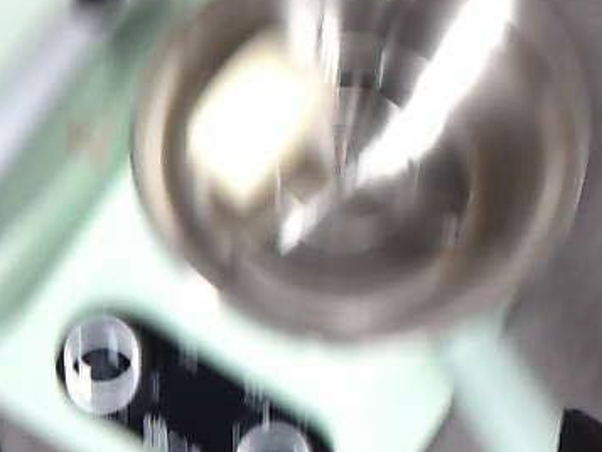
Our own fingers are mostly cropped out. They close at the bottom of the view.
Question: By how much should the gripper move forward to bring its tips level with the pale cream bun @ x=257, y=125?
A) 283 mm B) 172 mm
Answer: B)

